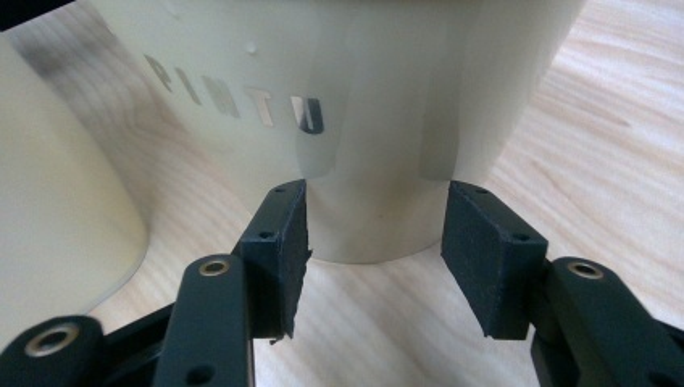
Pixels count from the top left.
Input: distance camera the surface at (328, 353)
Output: 0.140 m
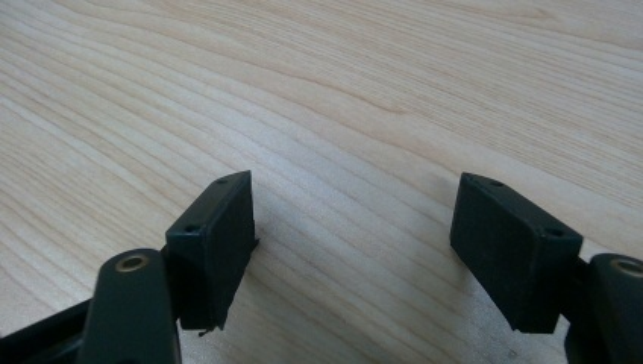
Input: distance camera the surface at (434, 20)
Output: 0.160 m
